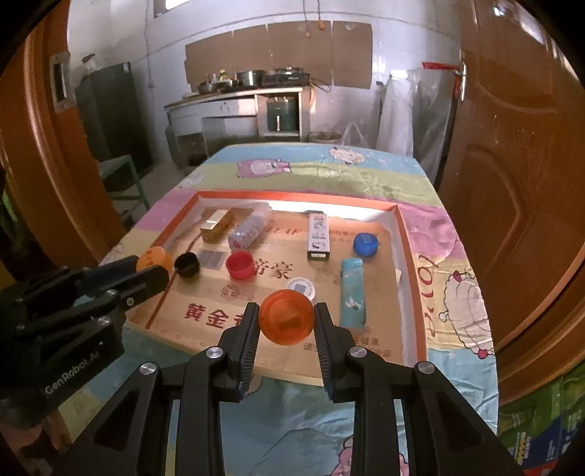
Question: What depth does the camera see the spot at (187, 180) at (millimetres)? Leave out the unit.
Answer: 442

Question: Order the spot at (271, 230) and the spot at (476, 233) by distance to the camera: which is closest?
Answer: spot at (271, 230)

Question: Measure the straight-line distance from the spot at (271, 230) to the spot at (187, 180). (Unit: millimetres) Leave out the unit.
Answer: 279

Question: What depth would a depth sensor at the camera report for the spot at (213, 361) (millimetres)? Leave out the unit.
Answer: 72

